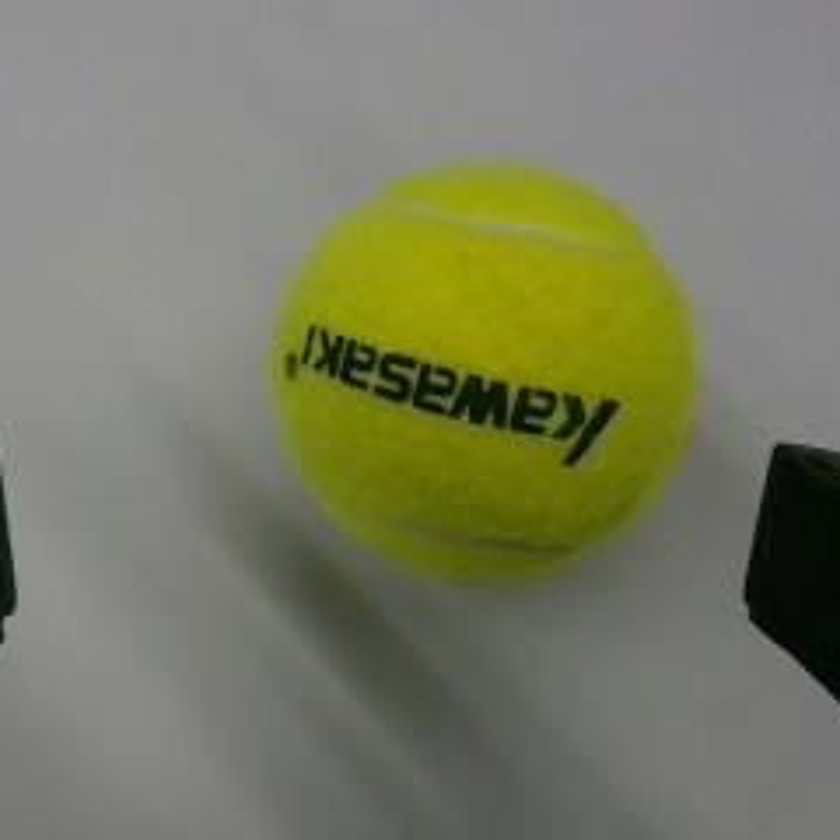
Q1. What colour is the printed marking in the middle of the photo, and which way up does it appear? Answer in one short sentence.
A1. The marking is black and appears upside down.

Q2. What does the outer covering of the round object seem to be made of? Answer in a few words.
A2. Fuzzy felt

Q3. What's the range from the camera to the tennis ball @ x=481, y=369 (mm)?
A3. 96 millimeters

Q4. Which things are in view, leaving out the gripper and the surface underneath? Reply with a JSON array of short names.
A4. ["tennis ball"]

